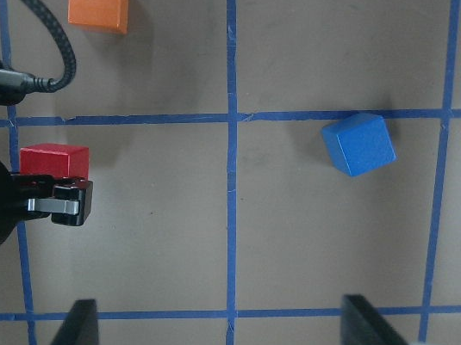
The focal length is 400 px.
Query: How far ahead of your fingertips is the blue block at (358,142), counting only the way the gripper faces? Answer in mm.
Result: 243 millimeters
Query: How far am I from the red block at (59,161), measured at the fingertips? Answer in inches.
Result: 9.1 inches
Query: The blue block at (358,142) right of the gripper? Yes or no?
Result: yes
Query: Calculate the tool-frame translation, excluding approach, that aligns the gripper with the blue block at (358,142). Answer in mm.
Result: right by 158 millimeters, up by 55 millimeters
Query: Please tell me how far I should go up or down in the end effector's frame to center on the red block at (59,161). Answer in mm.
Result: up by 41 millimeters
